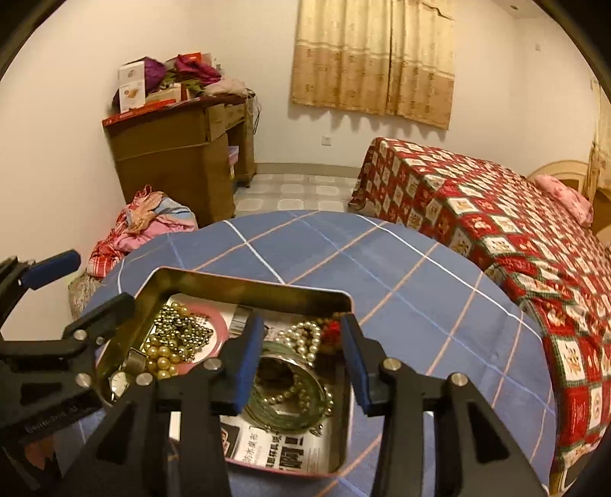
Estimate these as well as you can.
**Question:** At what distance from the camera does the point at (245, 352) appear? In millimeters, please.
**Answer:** 83 mm

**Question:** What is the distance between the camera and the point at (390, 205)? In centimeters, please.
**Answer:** 100.4 cm

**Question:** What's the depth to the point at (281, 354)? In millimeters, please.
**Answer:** 148 mm

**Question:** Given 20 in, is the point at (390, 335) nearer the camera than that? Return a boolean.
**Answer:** true

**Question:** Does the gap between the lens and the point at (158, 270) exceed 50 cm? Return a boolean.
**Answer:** false

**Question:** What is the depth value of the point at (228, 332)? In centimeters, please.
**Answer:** 21.4 cm

